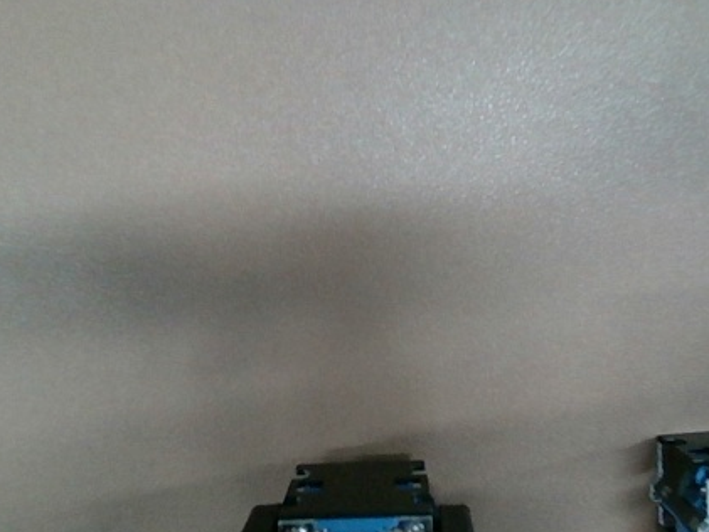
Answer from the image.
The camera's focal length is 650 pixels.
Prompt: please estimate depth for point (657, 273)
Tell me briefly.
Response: Estimated at 15.5 centimeters.

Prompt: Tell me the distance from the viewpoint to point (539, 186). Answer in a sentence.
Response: The camera is 15.3 centimeters from point (539, 186).

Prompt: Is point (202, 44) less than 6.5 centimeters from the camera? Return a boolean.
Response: false

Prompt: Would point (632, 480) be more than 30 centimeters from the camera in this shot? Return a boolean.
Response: false

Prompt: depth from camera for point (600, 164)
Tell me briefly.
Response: Around 15.2 centimeters.

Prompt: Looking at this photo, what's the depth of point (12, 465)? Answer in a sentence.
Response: Its depth is about 16.6 centimeters.

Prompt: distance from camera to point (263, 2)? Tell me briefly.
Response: About 15.2 centimeters.

